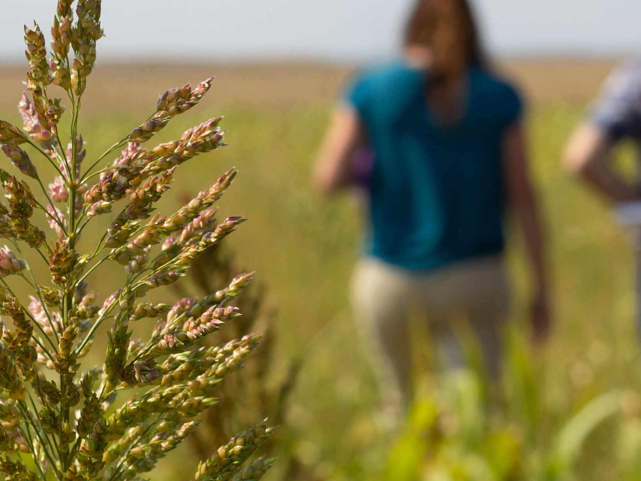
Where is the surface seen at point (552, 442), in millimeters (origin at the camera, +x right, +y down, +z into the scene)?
(779, 681, 6411)

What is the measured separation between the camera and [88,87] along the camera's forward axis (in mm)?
661

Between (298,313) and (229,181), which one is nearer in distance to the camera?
(229,181)

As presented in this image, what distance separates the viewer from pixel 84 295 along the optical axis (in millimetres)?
696

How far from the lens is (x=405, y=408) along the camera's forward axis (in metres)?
7.09

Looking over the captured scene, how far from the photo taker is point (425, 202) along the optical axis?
20.9 ft

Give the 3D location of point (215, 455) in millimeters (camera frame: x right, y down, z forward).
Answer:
(-36, 73, 650)

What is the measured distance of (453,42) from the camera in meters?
6.04

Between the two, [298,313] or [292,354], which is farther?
[298,313]

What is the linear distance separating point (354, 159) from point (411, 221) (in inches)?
11.2

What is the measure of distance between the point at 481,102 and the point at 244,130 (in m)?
27.9

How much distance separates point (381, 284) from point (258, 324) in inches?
182

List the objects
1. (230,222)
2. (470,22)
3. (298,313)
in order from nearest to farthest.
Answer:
(230,222)
(470,22)
(298,313)

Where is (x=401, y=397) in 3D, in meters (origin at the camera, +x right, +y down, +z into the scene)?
(0.30, 0.58, 7.04)

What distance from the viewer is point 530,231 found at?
22.1 ft

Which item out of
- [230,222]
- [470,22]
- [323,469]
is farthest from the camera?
[470,22]

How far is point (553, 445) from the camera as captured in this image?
239 inches

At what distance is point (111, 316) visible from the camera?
0.71m

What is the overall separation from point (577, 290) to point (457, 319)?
696 centimetres

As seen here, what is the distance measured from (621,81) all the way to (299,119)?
1266 inches

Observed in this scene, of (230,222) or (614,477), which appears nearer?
(230,222)

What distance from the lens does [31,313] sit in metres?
0.75

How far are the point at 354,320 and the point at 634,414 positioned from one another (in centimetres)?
437
